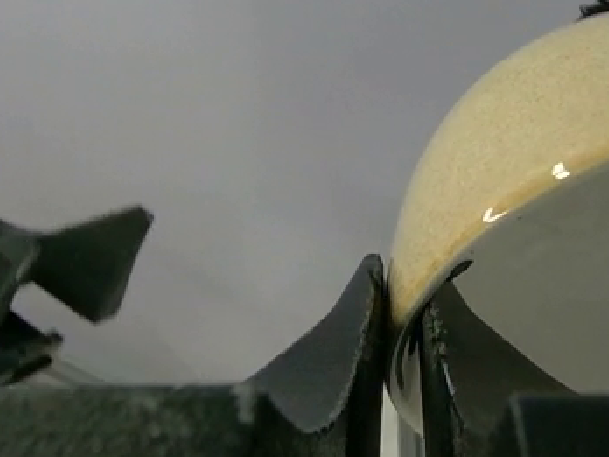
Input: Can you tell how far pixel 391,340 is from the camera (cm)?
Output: 11.9
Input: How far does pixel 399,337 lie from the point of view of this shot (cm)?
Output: 11.6
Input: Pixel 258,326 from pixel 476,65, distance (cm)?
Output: 37.2
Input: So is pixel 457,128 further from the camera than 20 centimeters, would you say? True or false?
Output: False
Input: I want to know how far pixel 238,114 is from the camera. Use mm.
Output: 602
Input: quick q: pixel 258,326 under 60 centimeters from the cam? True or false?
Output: False
